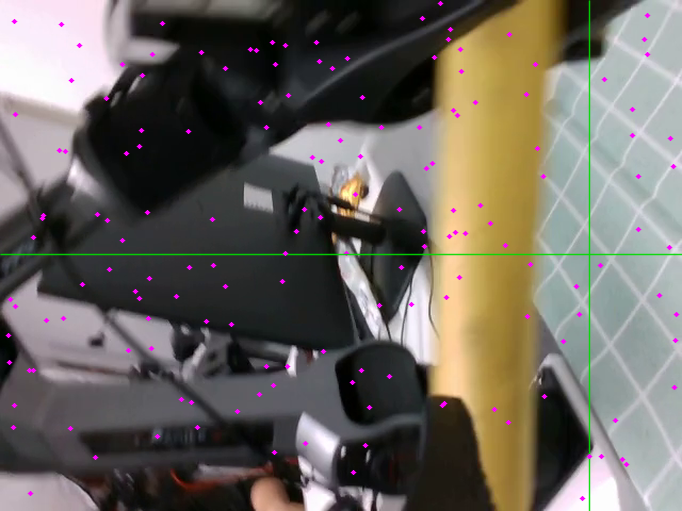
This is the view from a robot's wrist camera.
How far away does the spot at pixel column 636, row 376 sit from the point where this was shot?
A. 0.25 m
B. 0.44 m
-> B
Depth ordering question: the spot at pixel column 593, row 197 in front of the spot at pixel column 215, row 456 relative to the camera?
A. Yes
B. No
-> B
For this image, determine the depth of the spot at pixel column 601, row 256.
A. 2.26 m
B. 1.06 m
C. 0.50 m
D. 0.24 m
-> C
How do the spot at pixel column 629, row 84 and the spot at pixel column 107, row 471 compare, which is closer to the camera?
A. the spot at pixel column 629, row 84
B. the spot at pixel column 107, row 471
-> B
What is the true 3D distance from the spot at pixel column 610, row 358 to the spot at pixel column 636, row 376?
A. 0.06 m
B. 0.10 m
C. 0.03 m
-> C
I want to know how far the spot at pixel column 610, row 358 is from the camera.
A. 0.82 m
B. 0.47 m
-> B
